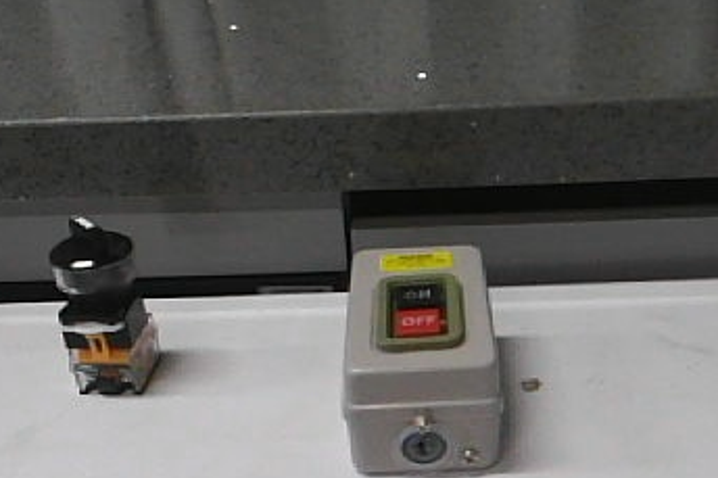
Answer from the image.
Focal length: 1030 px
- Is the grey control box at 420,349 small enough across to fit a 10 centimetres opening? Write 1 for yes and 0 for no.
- 1
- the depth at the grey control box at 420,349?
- 37.6 centimetres
